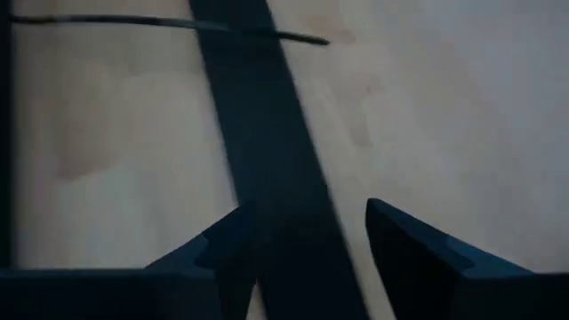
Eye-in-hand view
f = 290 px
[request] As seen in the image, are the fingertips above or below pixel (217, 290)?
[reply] Above
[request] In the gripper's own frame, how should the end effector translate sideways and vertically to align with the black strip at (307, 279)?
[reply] Left by 0.1 cm / down by 5.1 cm
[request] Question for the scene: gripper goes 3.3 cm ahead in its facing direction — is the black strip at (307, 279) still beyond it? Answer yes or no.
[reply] No
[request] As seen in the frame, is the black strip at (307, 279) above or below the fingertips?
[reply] Below
